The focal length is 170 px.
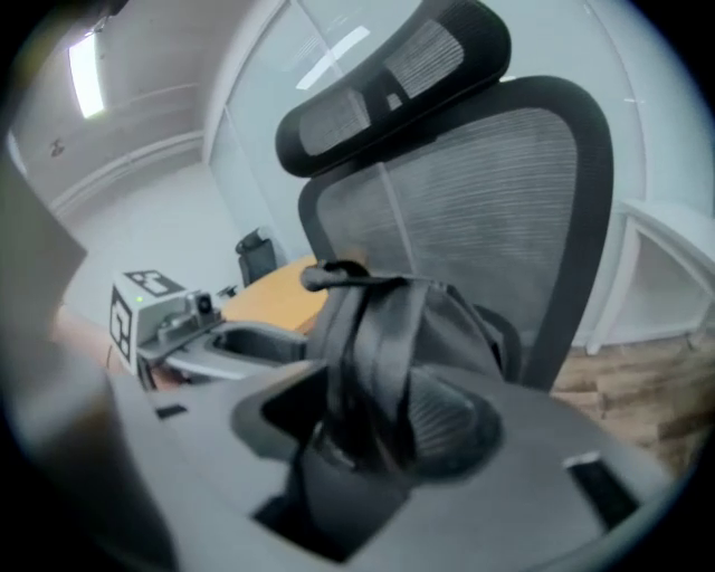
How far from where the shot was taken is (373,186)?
25.5cm

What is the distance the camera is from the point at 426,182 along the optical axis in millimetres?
206

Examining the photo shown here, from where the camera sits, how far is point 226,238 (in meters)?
1.81

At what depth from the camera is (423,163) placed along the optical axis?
0.638 ft

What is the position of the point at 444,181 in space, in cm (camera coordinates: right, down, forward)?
(11.0, -13.2, 19.0)

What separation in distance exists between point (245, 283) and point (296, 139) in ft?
6.90

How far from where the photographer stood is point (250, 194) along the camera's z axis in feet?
4.08

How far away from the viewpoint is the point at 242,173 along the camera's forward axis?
1.14 meters

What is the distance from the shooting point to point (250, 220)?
4.847 ft

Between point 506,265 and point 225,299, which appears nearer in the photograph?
point 506,265

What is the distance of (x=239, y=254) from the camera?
1.88 metres

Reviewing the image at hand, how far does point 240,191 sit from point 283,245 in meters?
0.74

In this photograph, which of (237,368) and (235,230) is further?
(235,230)

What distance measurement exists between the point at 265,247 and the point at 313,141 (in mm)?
1451

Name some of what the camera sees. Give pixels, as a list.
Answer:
- bunched straps (380, 348)

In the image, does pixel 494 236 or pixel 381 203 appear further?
pixel 381 203

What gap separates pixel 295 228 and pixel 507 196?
1.22m

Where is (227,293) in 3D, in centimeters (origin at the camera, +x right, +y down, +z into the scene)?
(-175.0, 15.2, 187.3)
